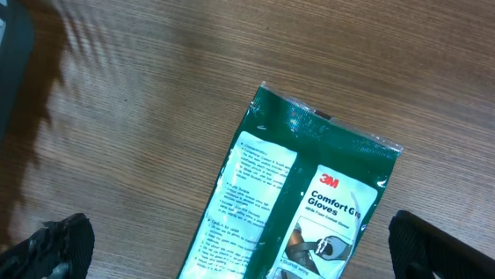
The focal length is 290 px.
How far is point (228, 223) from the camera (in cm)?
23.6
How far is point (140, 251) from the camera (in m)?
0.25
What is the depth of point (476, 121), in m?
0.27
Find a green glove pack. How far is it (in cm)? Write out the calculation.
Location: (302, 199)
Opposite edges: (216, 183), (356, 247)
Size in pixels = √((356 - 216)² + (247 - 183)²) = 154 px
Physical size ≈ 13.2 cm
Depth = focal length × physical size / size in pixels = 290 × 13.2 / 154 = 24.9 cm
